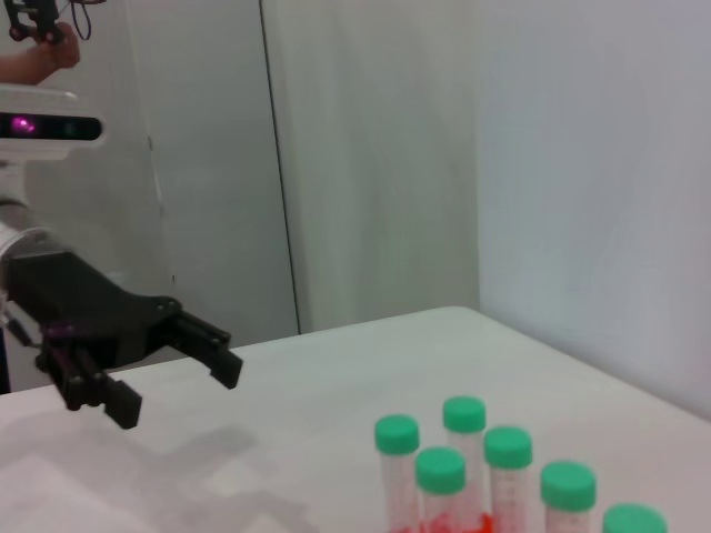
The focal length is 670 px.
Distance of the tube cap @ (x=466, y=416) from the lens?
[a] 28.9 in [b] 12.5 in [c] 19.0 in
b
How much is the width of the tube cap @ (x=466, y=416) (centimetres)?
1.9 cm
